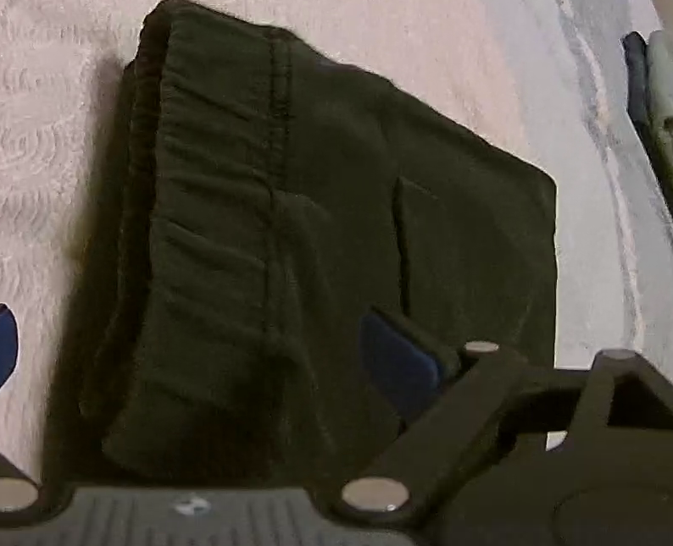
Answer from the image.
Looking at this photo, what's the depth of the surface at column 134, row 500? Answer: Relative to the camera, the surface at column 134, row 500 sits at a depth of 6.4 centimetres.
Looking at this photo, what's the depth of the black pants at column 294, row 233? Answer: Relative to the camera, the black pants at column 294, row 233 sits at a depth of 21.5 centimetres.
Looking at this photo, what's the depth of the surface at column 659, row 346? Answer: Relative to the camera, the surface at column 659, row 346 sits at a depth of 66.0 centimetres.
Looking at this photo, what's the depth of the surface at column 237, row 455? Answer: Relative to the camera, the surface at column 237, row 455 sits at a depth of 18.7 centimetres.
